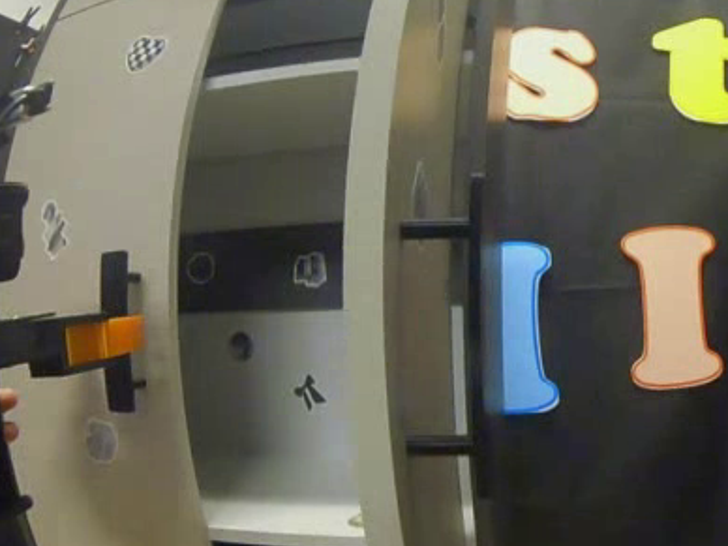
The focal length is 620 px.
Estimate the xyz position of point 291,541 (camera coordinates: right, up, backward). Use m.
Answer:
(-0.081, -0.249, -0.477)

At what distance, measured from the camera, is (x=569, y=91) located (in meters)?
0.885

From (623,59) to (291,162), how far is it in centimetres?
56.0

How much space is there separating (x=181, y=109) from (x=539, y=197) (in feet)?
2.062

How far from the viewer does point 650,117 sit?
85.5cm

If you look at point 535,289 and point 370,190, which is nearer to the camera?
point 370,190

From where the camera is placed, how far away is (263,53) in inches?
31.58

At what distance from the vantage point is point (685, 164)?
2.727ft

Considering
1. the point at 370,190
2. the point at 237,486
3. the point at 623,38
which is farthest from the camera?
the point at 623,38

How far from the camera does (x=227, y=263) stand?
782 millimetres

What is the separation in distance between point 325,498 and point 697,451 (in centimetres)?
58.7

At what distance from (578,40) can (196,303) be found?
0.730 m

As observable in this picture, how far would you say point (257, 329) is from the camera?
765 millimetres

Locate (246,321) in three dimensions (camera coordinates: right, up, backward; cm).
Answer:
(-15.4, -6.3, -76.9)

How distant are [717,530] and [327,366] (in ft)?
2.229

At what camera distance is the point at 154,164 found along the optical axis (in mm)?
391

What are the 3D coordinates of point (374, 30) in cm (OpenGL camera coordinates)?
(-0.6, 10.7, -22.4)

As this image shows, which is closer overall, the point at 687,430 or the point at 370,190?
the point at 370,190

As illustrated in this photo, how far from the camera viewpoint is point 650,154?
0.848 metres

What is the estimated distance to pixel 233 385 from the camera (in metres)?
0.768

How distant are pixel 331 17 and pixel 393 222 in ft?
1.891

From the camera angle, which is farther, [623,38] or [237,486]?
[623,38]

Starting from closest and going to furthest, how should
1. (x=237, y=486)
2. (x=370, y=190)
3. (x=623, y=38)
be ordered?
1. (x=370, y=190)
2. (x=237, y=486)
3. (x=623, y=38)
